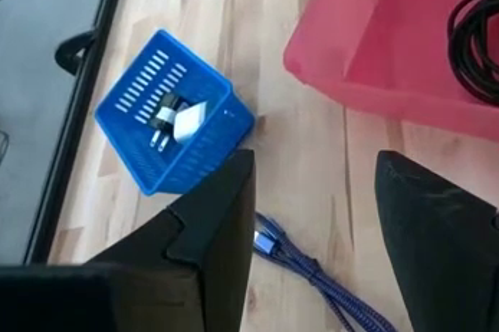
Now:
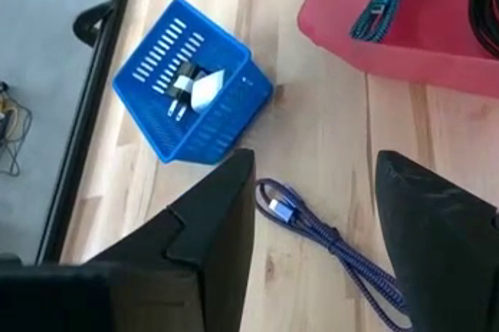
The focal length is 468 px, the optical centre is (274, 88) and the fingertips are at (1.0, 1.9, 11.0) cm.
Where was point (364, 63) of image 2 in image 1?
[344, 98]
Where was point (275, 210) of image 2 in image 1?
[257, 242]
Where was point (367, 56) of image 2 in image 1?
[345, 93]
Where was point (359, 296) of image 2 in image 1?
[339, 327]
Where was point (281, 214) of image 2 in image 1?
[262, 246]
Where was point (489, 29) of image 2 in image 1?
[468, 69]
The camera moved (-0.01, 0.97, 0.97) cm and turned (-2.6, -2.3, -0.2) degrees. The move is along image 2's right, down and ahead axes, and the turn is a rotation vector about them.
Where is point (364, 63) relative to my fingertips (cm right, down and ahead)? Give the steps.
Match in image 1: (344, 98)
Lens distortion: small
Corrected for the turn = (344, 98) rotated by (2.6, 2.3, 0.2) degrees = (363, 77)
Shift in y = 77 - 63 = 14 px
Pixels from centre = 77 - 88 = -11 px
Depth = (focal length * move down - pixels from centre * move ahead) / shift = (468 * 0.97 - (-11) * 0.97) / 14 = (453.96 - (-10.67)) / 14 = 464.63 / 14 = 33.2 cm
Right of the camera = (x - centre x) * depth / focal length = (364 - 274) * 33.2 / 468 = 6.4 cm
Down from the camera = (y - centre y) * depth / focal length = (63 - 88) * 33.2 / 468 = -1.8 cm
Offset = (right, down, depth) - fingertips = (6.4, -1.8, 33.2) - (1.0, 1.9, 11.0) = (5.4, -3.7, 22.2) cm
If I closed now, would that point be between the fingertips? no
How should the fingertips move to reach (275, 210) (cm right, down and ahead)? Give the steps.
Match in image 1: (257, 242)
Lens distortion: small
Corrected for the turn = (257, 242) rotated by (2.6, 2.3, 0.2) degrees = (275, 219)
Shift in y = 219 - 210 = 9 px, too small to triangulate
Depth ~ 34.3 cm
Right of the camera = (x - centre x) * depth / focal length = (275 - 274) * 34.3 / 468 = 0.1 cm
Down from the camera = (y - centre y) * depth / focal length = (210 - 88) * 34.3 / 468 = 8.9 cm
Offset = (right, down, depth) - fingertips = (0.1, 8.9, 34.3) - (1.0, 1.9, 11.0) = (-0.9, 7.0, 23.3) cm
If I closed now, would that point be between the fingertips? no
